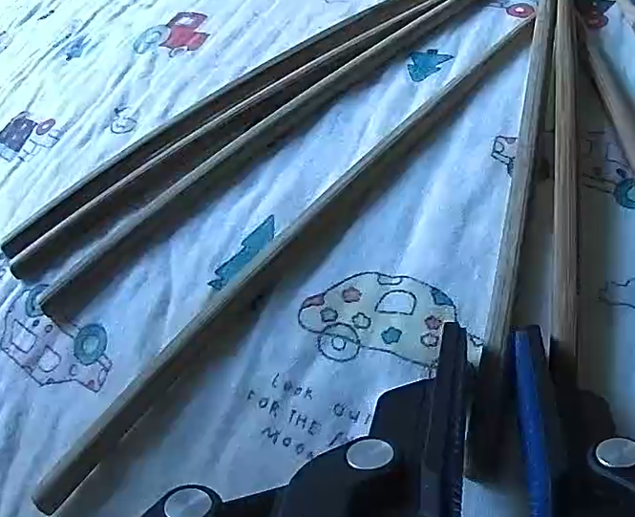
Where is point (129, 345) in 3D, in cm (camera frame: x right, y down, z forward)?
(-5.4, 2.5, 16.0)

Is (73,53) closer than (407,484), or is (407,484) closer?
(407,484)

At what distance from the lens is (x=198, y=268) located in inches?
6.70

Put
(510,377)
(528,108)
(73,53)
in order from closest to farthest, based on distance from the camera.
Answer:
(510,377) → (528,108) → (73,53)

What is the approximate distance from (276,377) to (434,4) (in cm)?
16.0

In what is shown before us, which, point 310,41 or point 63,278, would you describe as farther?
point 310,41

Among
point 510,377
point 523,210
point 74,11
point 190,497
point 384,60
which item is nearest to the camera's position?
point 190,497

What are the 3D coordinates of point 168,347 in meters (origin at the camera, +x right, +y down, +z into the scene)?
(-0.040, 0.023, 0.150)

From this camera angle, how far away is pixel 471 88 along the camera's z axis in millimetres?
184

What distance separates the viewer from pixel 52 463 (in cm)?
14.4

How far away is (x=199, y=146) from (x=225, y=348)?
8.1 centimetres

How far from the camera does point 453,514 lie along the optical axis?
77 mm

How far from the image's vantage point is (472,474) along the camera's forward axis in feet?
0.37

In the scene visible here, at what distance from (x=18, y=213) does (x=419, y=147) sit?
15.9 centimetres

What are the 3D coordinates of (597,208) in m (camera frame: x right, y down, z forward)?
(0.073, -0.013, 0.142)

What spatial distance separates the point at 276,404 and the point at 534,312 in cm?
6.5

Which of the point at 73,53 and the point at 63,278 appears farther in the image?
the point at 73,53

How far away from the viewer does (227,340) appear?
0.15 metres

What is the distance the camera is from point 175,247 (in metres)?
0.18

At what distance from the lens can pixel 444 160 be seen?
0.553ft

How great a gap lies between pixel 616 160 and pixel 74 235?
0.18m

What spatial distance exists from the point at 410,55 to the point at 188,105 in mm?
88

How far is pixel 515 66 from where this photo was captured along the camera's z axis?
18.6 centimetres
